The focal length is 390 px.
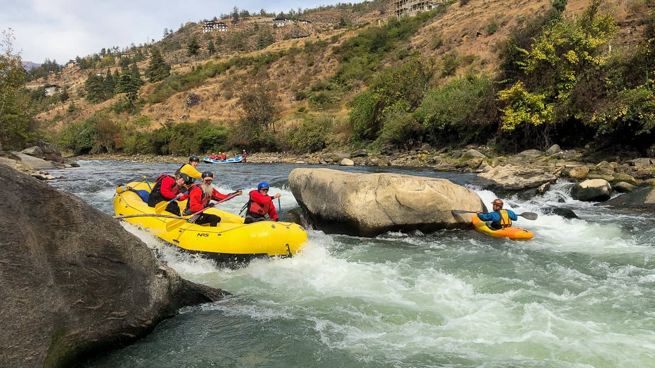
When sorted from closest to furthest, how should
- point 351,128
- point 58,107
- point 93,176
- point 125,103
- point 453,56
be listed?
point 93,176 → point 351,128 → point 453,56 → point 125,103 → point 58,107

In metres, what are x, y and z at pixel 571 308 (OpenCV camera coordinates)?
(2.96, 1.52, 4.70)

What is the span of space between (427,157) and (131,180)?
14.8 m

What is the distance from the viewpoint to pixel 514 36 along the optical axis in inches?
779

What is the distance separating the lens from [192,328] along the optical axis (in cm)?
422

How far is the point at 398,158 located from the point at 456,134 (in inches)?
147

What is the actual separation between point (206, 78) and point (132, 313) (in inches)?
2773

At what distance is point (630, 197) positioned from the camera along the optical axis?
391 inches

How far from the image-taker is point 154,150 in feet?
141

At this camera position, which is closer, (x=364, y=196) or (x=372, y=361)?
(x=372, y=361)

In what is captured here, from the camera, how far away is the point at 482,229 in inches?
324

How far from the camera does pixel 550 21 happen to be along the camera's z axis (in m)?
19.4

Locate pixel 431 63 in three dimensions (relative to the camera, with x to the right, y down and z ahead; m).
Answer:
(7.63, -8.85, 28.41)

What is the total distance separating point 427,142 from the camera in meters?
24.1

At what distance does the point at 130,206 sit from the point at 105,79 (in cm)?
8398

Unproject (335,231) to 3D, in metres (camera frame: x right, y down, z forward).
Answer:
(0.18, 1.06, 8.57)

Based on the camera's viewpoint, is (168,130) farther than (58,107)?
No

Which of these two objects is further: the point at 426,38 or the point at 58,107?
the point at 58,107

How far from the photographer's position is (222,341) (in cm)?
404

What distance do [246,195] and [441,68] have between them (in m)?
29.9

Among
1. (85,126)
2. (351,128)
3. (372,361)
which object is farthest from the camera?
(85,126)

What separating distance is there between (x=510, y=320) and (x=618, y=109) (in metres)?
12.8

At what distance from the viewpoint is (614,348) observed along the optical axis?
151 inches
